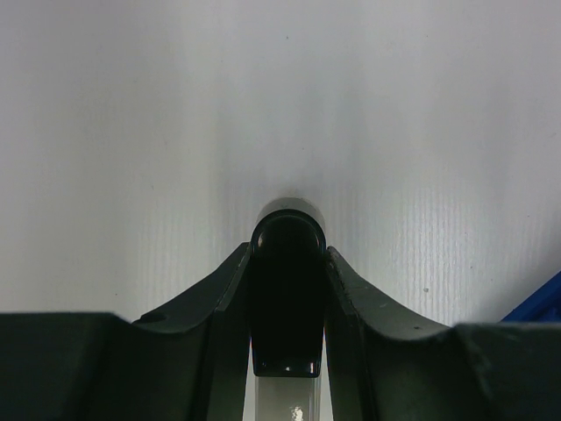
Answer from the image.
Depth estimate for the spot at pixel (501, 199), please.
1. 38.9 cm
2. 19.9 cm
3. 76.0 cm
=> 2.
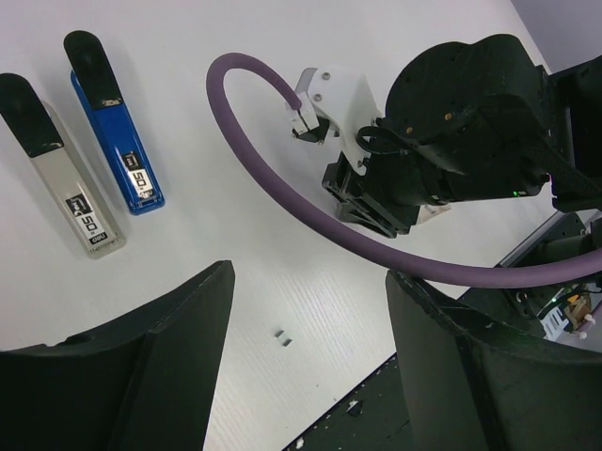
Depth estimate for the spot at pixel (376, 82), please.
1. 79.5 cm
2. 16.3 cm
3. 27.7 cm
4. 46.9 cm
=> 4.
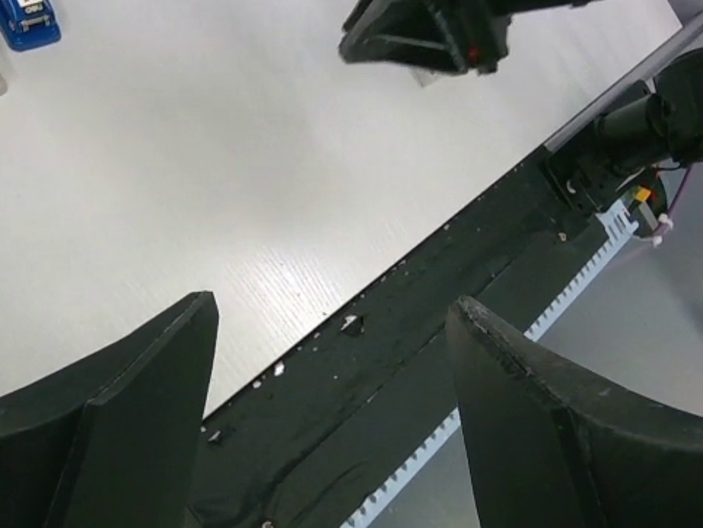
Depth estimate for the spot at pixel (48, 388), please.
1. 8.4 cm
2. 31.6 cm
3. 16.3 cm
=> 1.
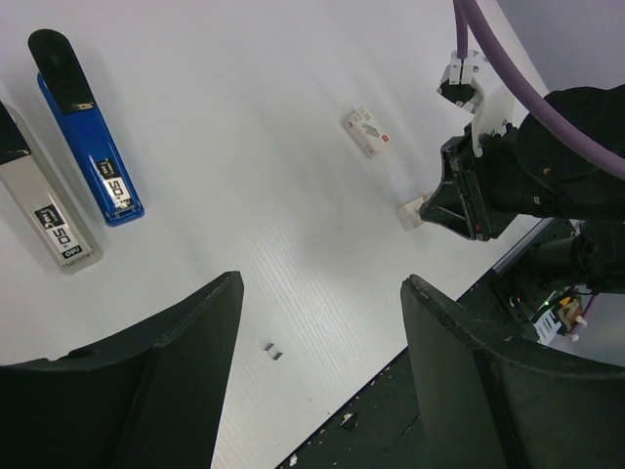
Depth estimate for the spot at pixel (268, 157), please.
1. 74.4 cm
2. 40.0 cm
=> 2.
